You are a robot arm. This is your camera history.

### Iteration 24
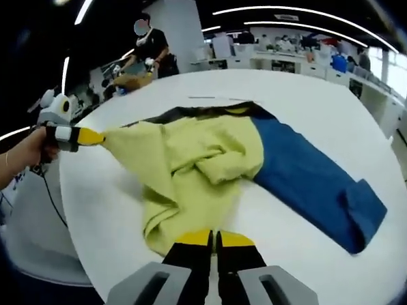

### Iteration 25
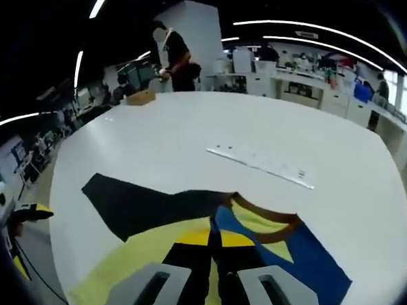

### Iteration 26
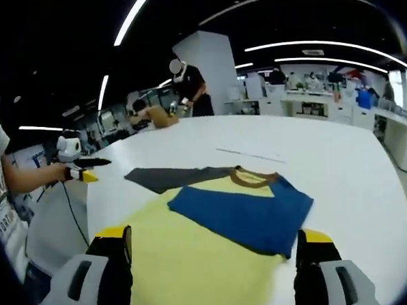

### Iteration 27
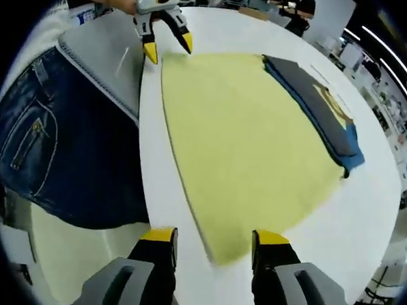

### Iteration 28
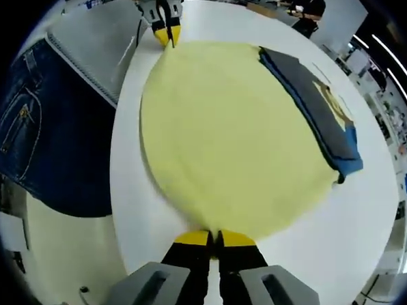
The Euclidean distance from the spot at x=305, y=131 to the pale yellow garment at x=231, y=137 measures 4.8 inches.
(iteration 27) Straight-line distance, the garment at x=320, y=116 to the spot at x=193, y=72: 9.9 inches.
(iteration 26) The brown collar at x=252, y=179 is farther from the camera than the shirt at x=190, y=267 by 6.9 inches.
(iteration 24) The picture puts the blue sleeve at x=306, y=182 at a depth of 6.3 inches.
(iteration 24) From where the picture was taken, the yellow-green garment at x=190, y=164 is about 8.6 inches away.
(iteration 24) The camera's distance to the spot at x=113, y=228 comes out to 7.0 inches.
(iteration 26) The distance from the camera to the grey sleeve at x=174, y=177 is 18.2 inches.
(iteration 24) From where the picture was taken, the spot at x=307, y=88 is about 16.8 inches away.
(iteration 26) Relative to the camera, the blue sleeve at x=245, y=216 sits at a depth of 9.9 inches.
